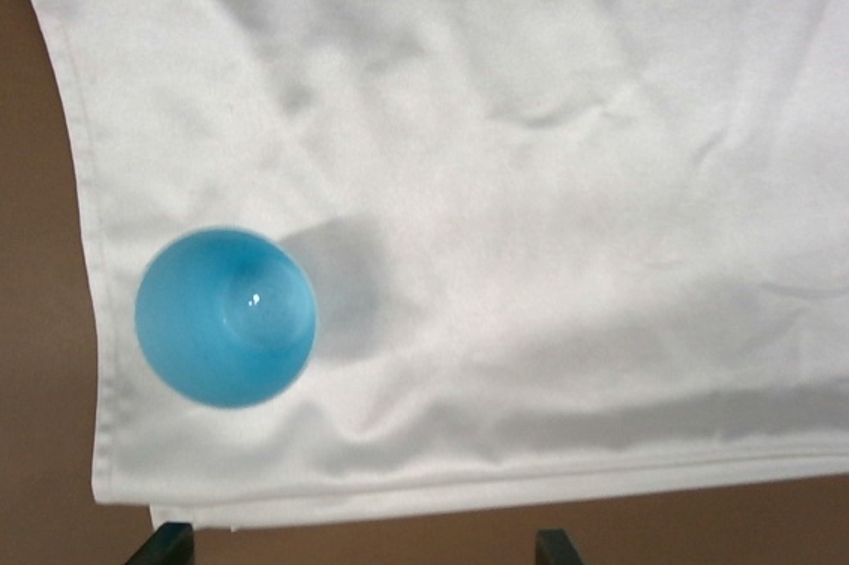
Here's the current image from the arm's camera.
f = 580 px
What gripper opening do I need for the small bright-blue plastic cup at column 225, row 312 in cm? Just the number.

7.4

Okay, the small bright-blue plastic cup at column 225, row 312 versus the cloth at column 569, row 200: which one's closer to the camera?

small bright-blue plastic cup

